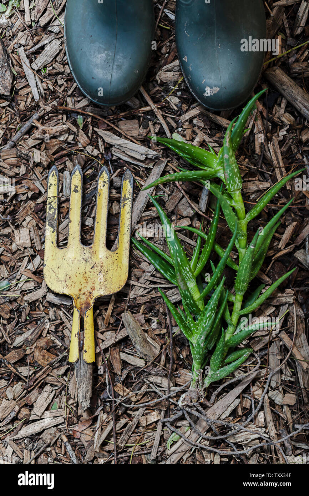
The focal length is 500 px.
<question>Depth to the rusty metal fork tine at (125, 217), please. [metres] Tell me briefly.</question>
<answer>The rusty metal fork tine at (125, 217) sits about 0.604 m away.</answer>
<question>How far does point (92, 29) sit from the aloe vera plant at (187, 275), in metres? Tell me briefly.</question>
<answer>My estimate is 0.303 m.</answer>
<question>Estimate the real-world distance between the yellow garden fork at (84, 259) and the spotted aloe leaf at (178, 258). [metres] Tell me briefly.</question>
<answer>The distance is about 0.124 m.</answer>
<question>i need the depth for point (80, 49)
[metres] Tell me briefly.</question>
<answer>Its depth is about 0.583 m.</answer>
